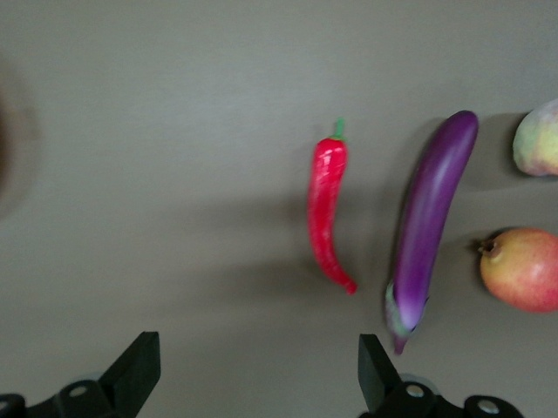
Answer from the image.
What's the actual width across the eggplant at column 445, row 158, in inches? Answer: roughly 1.5in
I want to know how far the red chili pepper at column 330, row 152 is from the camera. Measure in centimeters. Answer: roughly 30.6cm
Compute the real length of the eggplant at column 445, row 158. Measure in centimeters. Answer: roughly 22.1cm
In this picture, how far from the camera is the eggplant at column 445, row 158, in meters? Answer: roughly 0.300m
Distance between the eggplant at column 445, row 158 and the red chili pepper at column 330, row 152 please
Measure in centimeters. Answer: roughly 10.3cm
